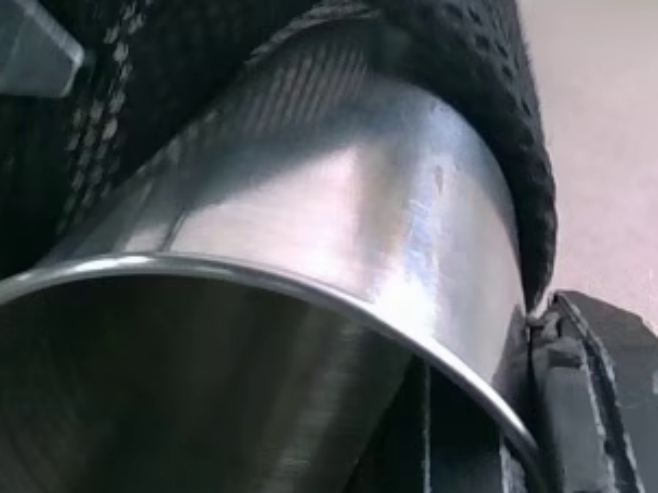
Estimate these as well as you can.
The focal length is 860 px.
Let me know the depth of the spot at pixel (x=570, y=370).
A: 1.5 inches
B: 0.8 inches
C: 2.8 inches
C
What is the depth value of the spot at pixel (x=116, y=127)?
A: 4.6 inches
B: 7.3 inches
A
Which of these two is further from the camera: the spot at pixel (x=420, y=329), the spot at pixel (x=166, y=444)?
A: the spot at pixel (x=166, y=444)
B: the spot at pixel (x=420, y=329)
A
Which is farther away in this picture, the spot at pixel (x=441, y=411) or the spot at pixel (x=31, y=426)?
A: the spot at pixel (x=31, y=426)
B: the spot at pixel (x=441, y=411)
A
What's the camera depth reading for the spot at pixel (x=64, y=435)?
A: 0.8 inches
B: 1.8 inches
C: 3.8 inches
C
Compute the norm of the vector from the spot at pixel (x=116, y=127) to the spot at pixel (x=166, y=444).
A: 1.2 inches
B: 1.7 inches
B
